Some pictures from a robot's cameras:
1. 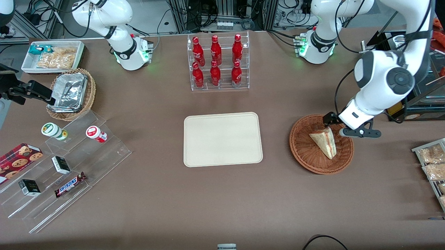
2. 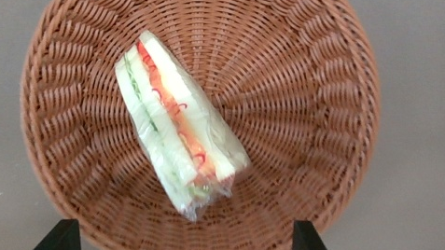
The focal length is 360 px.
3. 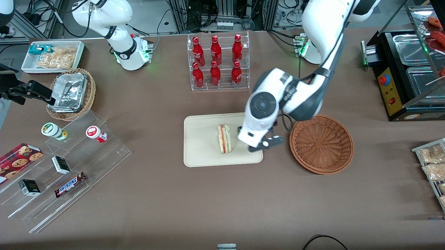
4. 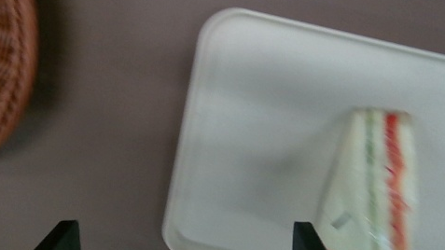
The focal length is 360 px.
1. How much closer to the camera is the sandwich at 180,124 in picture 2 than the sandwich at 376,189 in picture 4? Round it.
2 inches
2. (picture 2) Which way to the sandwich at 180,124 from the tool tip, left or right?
Left
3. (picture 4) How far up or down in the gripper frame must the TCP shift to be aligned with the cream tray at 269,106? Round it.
Up 1 inch
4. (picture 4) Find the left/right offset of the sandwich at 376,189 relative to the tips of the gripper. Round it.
Right 6 inches
